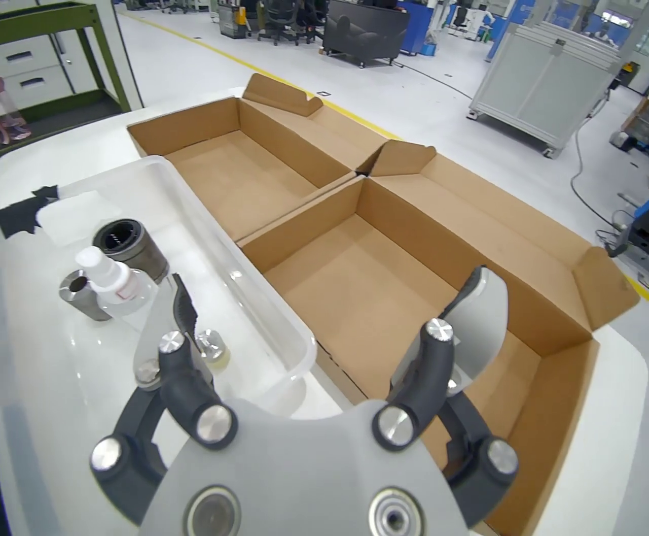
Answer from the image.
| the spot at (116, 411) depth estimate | 22 centimetres |
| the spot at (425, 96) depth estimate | 276 centimetres |
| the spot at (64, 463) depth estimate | 19 centimetres |
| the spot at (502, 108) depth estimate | 226 centimetres |
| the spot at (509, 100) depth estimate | 218 centimetres |
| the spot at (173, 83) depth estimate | 222 centimetres |
